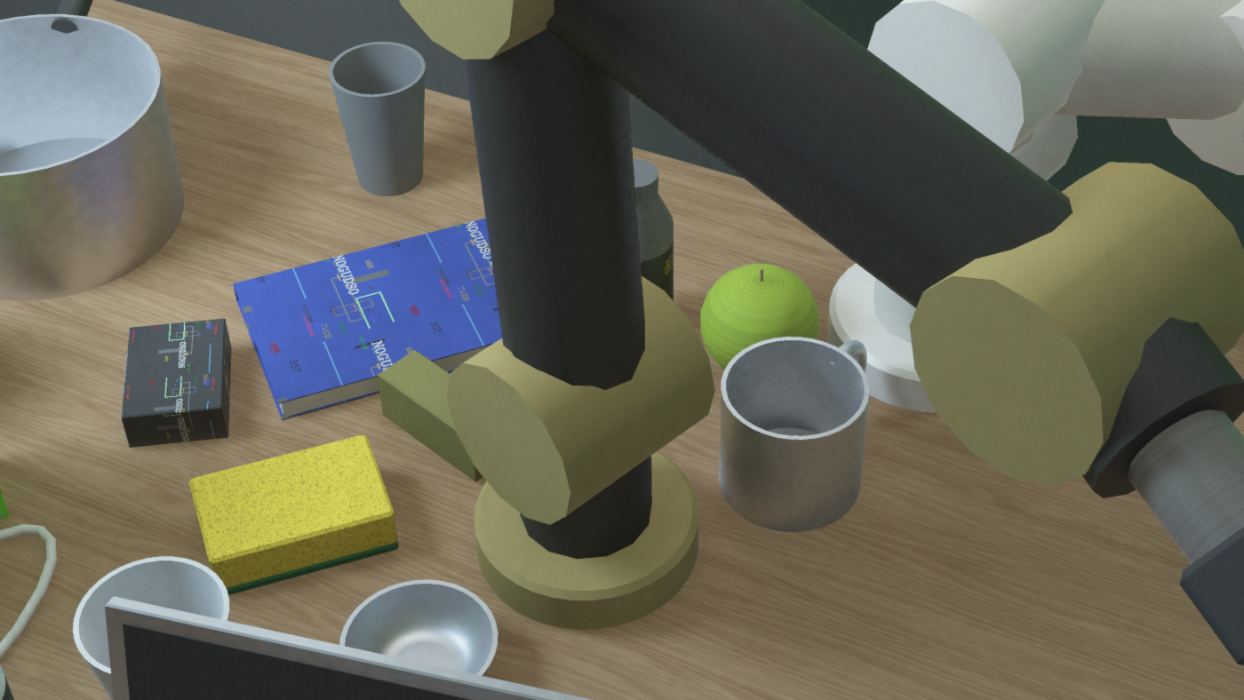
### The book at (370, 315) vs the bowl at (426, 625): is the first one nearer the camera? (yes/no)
no

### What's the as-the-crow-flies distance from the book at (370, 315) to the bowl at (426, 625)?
0.3 metres

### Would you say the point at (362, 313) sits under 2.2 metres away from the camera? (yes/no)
yes

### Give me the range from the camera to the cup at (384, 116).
1.4 metres

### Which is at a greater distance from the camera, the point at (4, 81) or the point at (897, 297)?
the point at (4, 81)

